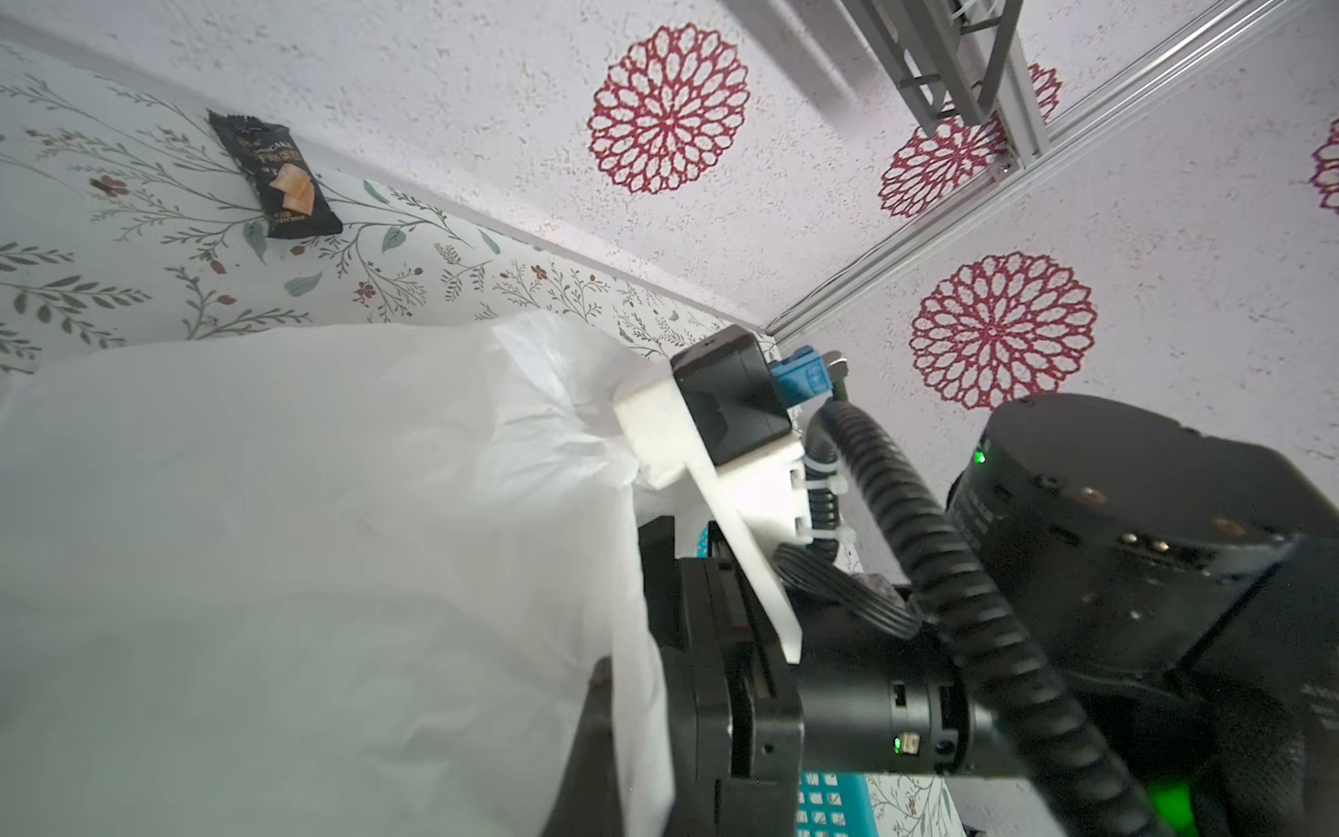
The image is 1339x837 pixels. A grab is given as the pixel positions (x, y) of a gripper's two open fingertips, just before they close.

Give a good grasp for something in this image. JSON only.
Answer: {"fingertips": [[196, 176], [316, 167]]}

